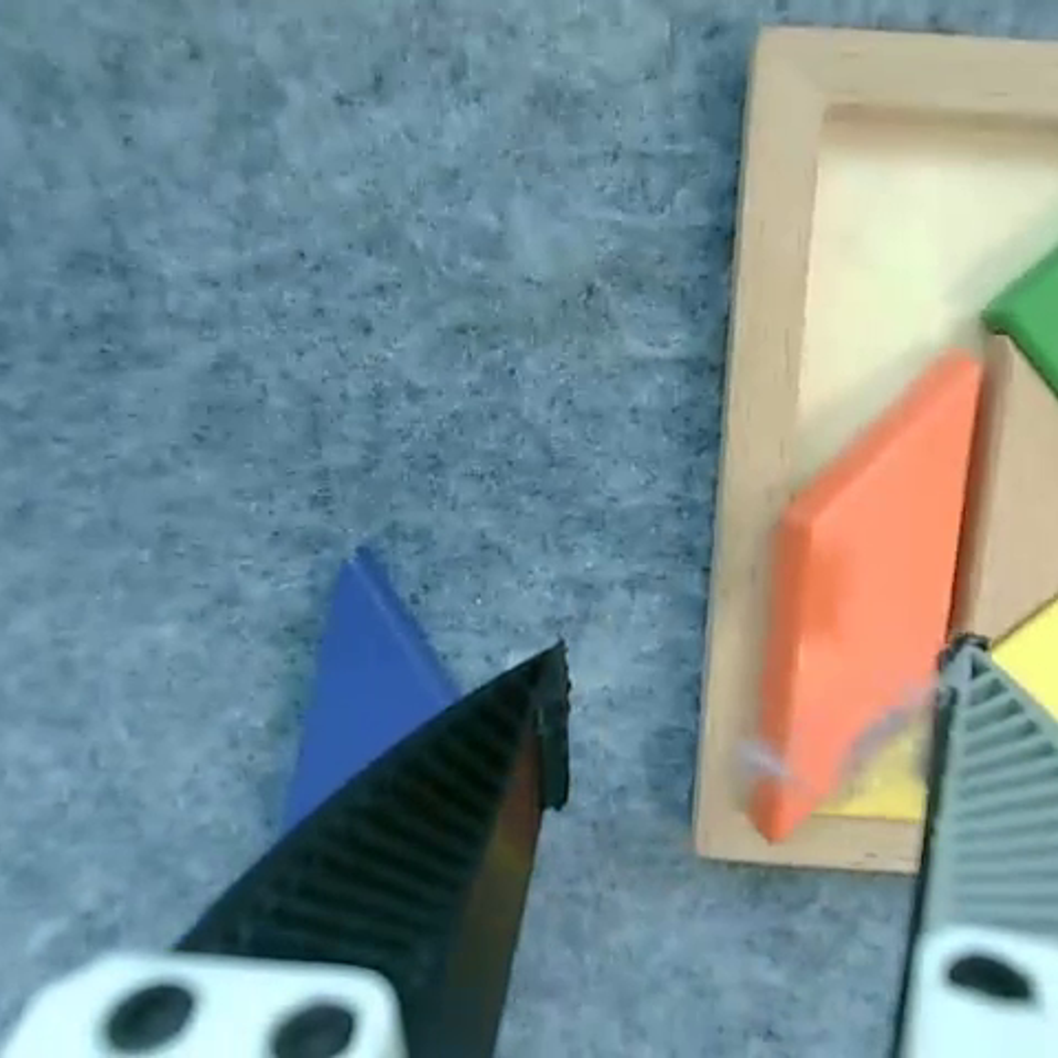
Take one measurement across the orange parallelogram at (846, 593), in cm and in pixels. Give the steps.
Actual span ≈ 2.5 cm
Edges: (774, 584), (949, 607)
Apparent span = √((949 - 774)² + (607 - 584)²) = 177 px
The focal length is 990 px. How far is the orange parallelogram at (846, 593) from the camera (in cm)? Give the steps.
Depth = focal length · actual span / apparent span = 990 · 2.5 / 177 = 14.0 cm
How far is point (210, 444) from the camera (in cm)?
15.2
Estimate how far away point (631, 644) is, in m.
0.159
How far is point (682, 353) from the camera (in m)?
0.149
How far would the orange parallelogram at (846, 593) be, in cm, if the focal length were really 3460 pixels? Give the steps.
Depth = focal length · actual span / apparent span = 3460 · 2.5 / 177 = 48.9 cm
